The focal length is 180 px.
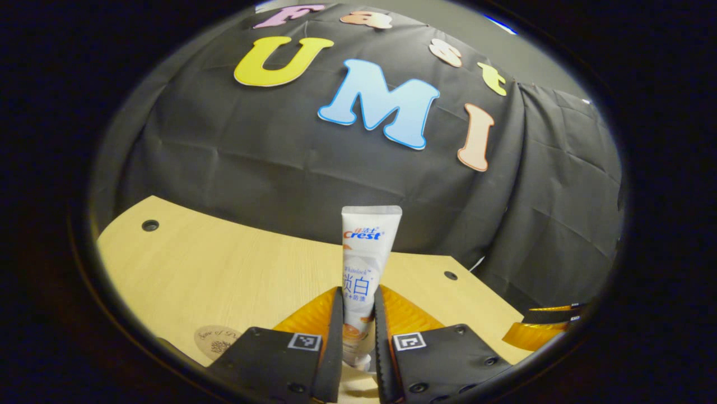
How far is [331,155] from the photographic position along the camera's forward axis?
566 mm

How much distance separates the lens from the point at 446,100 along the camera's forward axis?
557 mm

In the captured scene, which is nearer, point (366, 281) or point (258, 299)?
point (366, 281)

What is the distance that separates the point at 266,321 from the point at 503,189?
1.050m

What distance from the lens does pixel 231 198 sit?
0.517m

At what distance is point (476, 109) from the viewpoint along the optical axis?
0.572 m

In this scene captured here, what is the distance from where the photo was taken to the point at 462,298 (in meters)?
0.400

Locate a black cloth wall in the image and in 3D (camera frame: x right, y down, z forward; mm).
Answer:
(269,168), at (-295, -143, 527)

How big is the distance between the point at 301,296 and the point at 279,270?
0.294ft

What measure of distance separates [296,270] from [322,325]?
322mm

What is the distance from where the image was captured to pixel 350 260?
106 mm

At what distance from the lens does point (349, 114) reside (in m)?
0.533

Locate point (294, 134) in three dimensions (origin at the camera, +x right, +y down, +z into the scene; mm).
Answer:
(-207, -265, 515)

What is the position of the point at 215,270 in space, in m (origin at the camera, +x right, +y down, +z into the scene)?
(-0.285, 0.144, 0.250)

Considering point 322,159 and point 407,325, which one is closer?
point 407,325

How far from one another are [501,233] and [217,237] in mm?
1134

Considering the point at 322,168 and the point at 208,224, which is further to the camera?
the point at 322,168

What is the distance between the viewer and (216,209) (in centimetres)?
50.8
